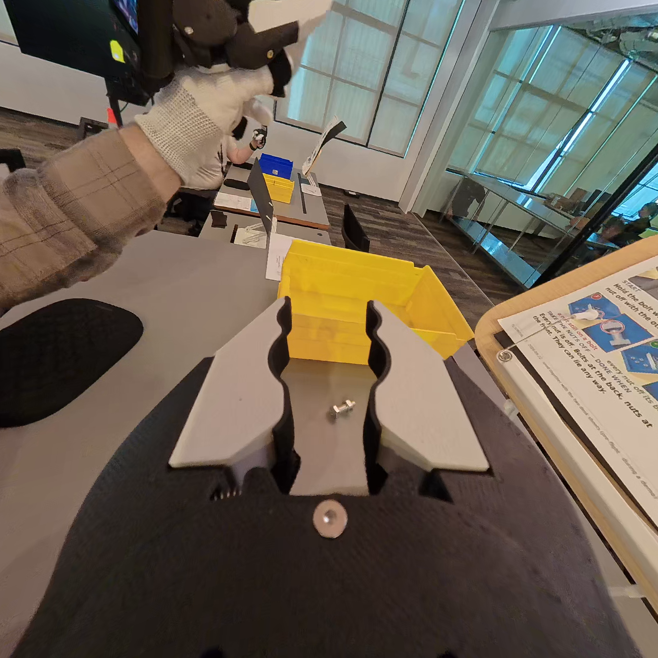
Quick one: depth of the spot at <310, 226>?
a) 1922 mm b) 1258 mm c) 824 mm
a)
Give me the depth of the grey table seen at <185, 320>.
a) 437 mm b) 852 mm
a)
whether the spot at <65, 135> is farther from the viewer than the spot at <155, 84>
a) Yes b) No
a)
